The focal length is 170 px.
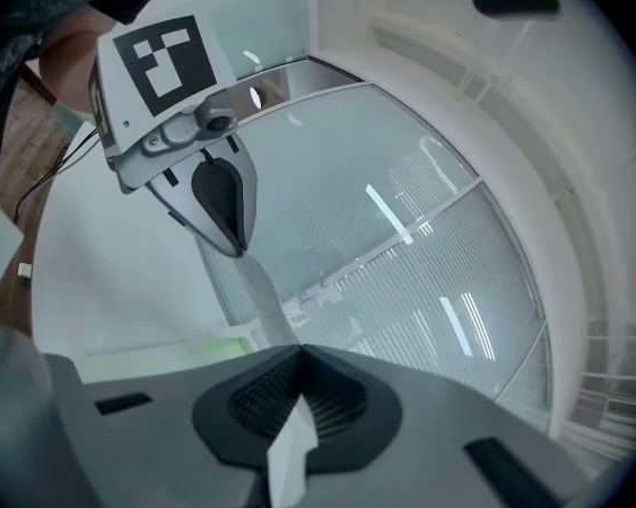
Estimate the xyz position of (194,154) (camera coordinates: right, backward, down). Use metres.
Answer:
(-0.093, -0.102, -0.079)

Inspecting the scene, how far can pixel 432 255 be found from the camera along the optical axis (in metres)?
0.676

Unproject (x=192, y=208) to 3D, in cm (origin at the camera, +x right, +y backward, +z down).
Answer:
(-10.0, -11.4, -3.8)

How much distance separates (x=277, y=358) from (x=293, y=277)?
59.4 centimetres

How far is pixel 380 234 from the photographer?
0.705 metres

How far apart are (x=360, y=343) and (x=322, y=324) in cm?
17.0

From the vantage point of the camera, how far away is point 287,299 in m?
0.647

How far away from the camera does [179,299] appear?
0.397 m

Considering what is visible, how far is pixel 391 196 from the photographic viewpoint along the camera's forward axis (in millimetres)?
742

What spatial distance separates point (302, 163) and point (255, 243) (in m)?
0.456

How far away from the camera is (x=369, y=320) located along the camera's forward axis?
2.062 ft

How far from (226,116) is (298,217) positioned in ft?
2.087

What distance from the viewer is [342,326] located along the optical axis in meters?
0.624

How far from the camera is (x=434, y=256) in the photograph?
26.55 inches

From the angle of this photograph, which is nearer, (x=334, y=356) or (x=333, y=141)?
(x=334, y=356)

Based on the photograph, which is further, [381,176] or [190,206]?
[381,176]

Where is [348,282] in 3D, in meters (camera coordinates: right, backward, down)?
(0.121, -0.662, 0.113)

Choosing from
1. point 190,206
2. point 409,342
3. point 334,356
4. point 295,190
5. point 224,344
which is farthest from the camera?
point 295,190

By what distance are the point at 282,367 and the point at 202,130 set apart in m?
0.159

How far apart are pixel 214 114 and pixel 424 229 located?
32.25 inches

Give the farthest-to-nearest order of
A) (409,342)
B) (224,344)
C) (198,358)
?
(409,342) > (224,344) > (198,358)

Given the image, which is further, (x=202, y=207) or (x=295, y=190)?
(x=295, y=190)

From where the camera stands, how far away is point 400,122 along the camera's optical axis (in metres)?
0.864
